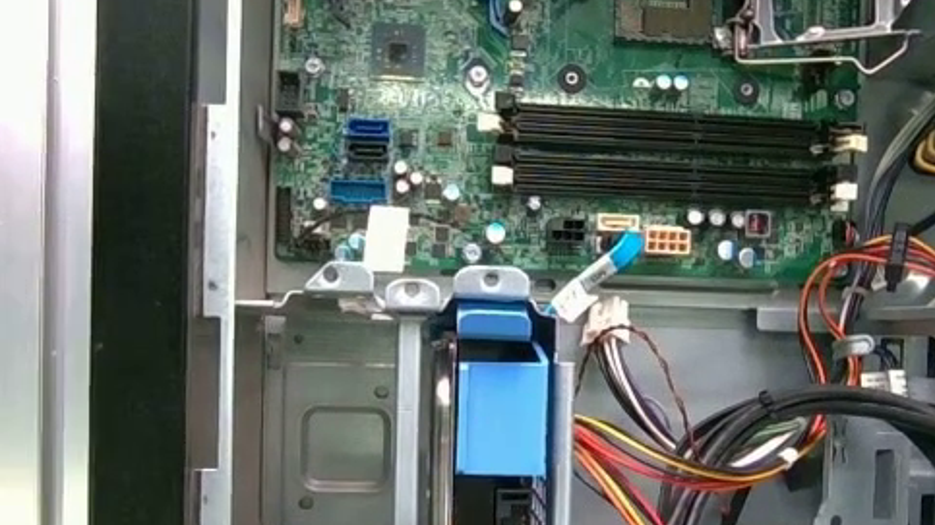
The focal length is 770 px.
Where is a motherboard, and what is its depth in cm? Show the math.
Position in the image: (453, 66)
Edges: (278, 73), (859, 78)
Size in the image = √((859 − 278)² + (78 − 73)²) = 581 px
True size ≈ 24.2 cm
Distance = focal length × true size ÷ size in the image = 770 × 24.2 ÷ 581 = 32.1 cm
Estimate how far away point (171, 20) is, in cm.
15.2
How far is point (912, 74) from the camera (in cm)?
33.1
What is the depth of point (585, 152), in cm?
31.4
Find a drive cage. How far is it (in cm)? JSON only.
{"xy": [502, 417], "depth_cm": 17.7}
